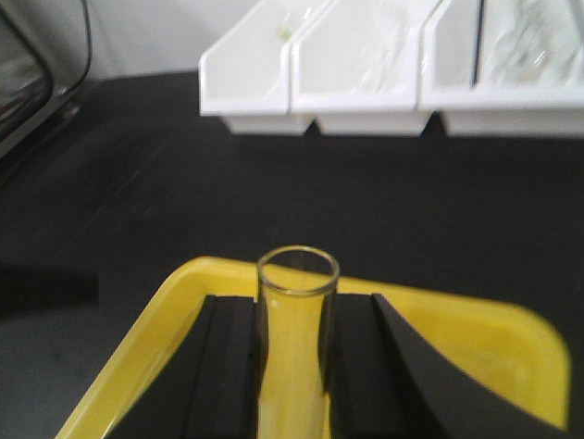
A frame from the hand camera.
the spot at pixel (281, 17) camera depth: 68.8 centimetres.
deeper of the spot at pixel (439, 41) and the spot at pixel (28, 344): The spot at pixel (28, 344).
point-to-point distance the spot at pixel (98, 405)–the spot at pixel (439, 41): 43.4 centimetres.
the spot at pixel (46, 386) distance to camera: 44.6 centimetres.
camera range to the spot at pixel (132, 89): 97.2 centimetres.
